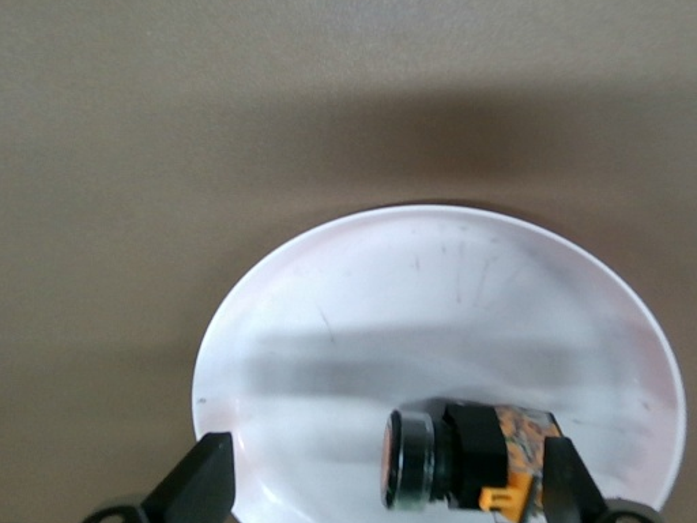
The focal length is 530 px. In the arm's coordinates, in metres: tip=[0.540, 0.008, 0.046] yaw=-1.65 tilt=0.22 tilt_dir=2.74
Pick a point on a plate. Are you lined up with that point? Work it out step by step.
Plate: at (384, 309)
Going straight down, the gripper lands at: (407, 369)
Offset right in the picture ≈ -0.008 m
Offset up in the picture ≈ 0.026 m
Picture right, in the arm's axes = (cos(yaw), sin(yaw)) = (cos(-1.65), sin(-1.65)) = (-0.079, -0.997)
Picture up, in the arm's axes = (-sin(yaw), cos(yaw)) = (0.997, -0.079)
Move = offset right × picture right + offset up × picture up = -0.008 × (-0.079, -0.997) + 0.026 × (0.997, -0.079) = (0.027, 0.006) m
New position = tip + move = (0.540, 0.008) + (0.027, 0.006) = (0.567, 0.014) m
Distance to move = √(0.027² + 0.006²) = 0.028 m
Lined up (within 0.02 m)? 0.028 ≥ 0.02, so no
